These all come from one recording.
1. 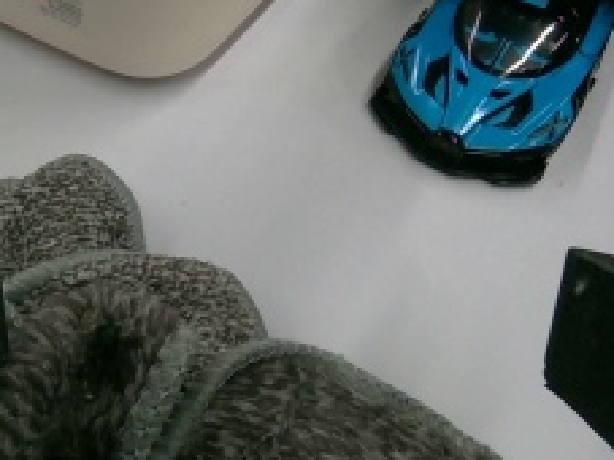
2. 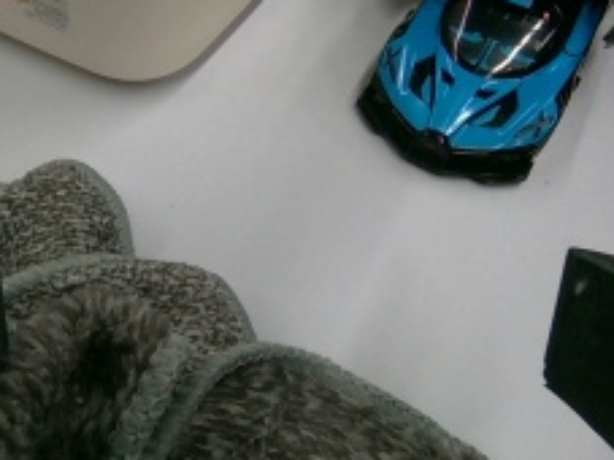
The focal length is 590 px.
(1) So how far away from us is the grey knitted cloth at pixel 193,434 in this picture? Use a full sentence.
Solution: The estimated depth of the grey knitted cloth at pixel 193,434 from the camera is 13.4 centimeters.
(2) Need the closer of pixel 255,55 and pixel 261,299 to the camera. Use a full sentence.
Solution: Measured from the camera, the closer of pixel 255,55 and pixel 261,299 is pixel 261,299.
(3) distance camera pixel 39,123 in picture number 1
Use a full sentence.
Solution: The camera sees pixel 39,123 in picture number 1 at a depth of 21.1 centimeters.
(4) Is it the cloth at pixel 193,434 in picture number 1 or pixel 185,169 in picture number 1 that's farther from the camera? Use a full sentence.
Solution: As for the cloth at pixel 193,434 in picture number 1 and pixel 185,169 in picture number 1, the farther away is pixel 185,169 in picture number 1.
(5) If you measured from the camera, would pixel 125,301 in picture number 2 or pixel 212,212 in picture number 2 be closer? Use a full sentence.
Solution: When pixel 125,301 in picture number 2 and pixel 212,212 in picture number 2 are compared by distance to the camera, the closer is pixel 125,301 in picture number 2.
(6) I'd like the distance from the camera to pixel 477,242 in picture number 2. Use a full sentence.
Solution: The distance from the camera to pixel 477,242 in picture number 2 is 21.0 centimeters.
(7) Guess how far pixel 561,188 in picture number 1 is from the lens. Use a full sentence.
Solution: Pixel 561,188 in picture number 1 lies at roughly 22.6 centimeters from the camera.
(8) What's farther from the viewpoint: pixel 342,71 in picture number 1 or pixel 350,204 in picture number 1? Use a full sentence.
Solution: Of pixel 342,71 in picture number 1 and pixel 350,204 in picture number 1, the one farther from the camera is pixel 342,71 in picture number 1.
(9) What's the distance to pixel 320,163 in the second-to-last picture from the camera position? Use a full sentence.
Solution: Measured from the camera, pixel 320,163 in the second-to-last picture is 21.8 centimeters away.
